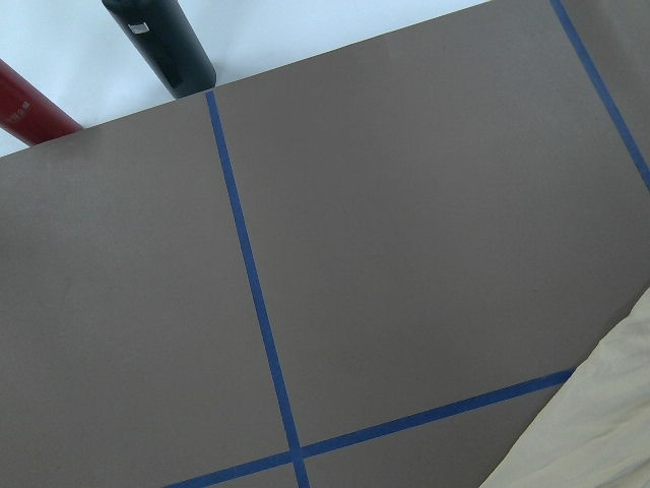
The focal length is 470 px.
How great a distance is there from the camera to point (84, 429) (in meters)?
0.461

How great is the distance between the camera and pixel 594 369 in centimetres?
42.3

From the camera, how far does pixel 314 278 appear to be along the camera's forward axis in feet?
1.557

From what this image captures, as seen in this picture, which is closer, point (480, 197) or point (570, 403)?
point (570, 403)

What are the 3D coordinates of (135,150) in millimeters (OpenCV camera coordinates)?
(-214, -108, 534)

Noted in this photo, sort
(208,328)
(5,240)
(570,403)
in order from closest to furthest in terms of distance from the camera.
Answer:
(570,403), (208,328), (5,240)

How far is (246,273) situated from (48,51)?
46.3 centimetres

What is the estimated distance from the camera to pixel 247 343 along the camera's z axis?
465 mm

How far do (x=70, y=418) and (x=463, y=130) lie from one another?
493 millimetres

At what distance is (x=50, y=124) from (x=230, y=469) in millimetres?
447

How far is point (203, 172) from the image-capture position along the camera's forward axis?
517 millimetres

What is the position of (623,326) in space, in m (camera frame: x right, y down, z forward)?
(0.270, 0.073, 0.427)

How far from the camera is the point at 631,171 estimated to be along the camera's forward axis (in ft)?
1.527

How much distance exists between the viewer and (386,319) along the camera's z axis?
1.498ft

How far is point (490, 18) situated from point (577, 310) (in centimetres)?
32.9

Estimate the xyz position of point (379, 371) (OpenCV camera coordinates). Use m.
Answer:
(0.051, 0.117, 0.445)

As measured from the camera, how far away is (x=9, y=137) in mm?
602

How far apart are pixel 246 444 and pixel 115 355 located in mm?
161

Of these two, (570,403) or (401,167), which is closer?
(570,403)

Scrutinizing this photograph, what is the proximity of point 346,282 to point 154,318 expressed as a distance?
19.9 centimetres

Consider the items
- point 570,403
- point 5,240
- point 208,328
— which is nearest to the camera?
point 570,403

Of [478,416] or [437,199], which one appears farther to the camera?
[437,199]

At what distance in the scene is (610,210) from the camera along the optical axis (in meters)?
0.458
